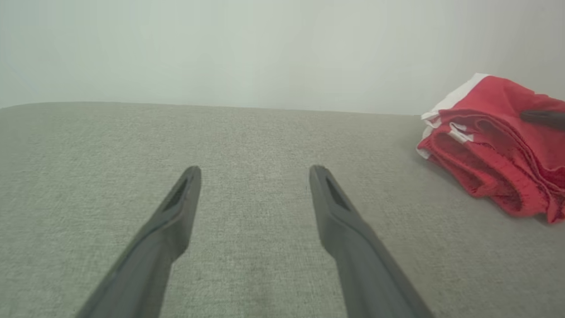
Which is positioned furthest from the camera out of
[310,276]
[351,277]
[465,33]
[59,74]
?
[465,33]

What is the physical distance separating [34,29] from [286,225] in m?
0.58

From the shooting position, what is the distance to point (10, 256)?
0.497 feet

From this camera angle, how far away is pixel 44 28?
433 millimetres

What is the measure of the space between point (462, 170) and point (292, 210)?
0.602 ft

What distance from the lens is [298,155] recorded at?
288mm

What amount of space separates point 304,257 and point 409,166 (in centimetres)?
17.6

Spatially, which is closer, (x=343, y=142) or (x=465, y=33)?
(x=343, y=142)

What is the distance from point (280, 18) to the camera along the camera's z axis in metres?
0.51

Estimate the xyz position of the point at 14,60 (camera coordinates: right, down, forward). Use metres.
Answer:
(-0.507, -0.190, 0.447)

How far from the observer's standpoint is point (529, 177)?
251 mm

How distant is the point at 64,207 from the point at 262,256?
15.8cm

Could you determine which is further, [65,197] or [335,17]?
[335,17]

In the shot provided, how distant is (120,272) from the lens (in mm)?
61

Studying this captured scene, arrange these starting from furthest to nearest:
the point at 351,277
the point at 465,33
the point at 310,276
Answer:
1. the point at 465,33
2. the point at 310,276
3. the point at 351,277

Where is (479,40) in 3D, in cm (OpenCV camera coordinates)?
(41.4, -25.0, 59.9)

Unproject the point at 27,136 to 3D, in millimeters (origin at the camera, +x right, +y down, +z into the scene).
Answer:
(-286, -26, 267)

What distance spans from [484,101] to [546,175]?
11.7 cm

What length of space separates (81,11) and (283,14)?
36.1cm

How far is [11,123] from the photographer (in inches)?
11.54

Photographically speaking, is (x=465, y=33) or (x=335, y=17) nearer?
(x=335, y=17)

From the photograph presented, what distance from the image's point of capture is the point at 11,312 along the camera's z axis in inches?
5.00

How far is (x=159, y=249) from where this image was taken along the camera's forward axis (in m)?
0.07
